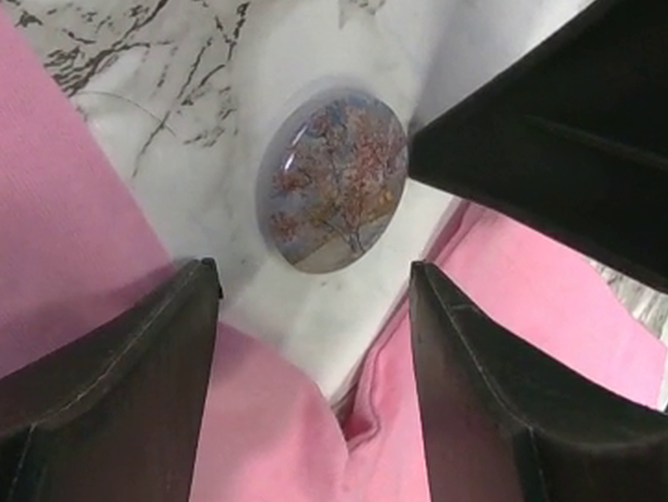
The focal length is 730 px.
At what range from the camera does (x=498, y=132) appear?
0.166m

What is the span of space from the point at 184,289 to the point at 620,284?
0.764 feet

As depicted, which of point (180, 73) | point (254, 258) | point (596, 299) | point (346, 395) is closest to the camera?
point (180, 73)

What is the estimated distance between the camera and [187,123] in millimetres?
142

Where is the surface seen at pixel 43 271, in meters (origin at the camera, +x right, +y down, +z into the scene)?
(-0.051, 0.003, 0.127)

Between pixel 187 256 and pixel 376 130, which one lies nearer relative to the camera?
pixel 187 256

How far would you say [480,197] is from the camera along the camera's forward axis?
0.174m

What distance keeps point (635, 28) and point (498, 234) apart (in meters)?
0.093

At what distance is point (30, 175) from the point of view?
121mm

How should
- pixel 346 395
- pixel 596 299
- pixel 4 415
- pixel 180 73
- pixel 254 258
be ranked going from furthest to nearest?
pixel 596 299
pixel 346 395
pixel 254 258
pixel 180 73
pixel 4 415

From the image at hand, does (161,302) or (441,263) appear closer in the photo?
(161,302)

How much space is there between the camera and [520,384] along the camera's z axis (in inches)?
3.35

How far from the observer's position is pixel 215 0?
14.0 cm

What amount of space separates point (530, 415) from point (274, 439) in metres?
0.110

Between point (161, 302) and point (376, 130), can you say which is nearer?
point (161, 302)

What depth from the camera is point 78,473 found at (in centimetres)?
7.4

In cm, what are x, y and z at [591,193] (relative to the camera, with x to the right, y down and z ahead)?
(5.5, -1.2, 15.4)

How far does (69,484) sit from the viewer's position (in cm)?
7.2

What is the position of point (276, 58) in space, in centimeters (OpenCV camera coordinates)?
(-1.2, -4.1, 15.3)

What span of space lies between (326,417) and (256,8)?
0.098 meters

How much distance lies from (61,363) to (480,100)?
0.112 meters

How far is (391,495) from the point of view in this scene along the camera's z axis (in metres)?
0.214
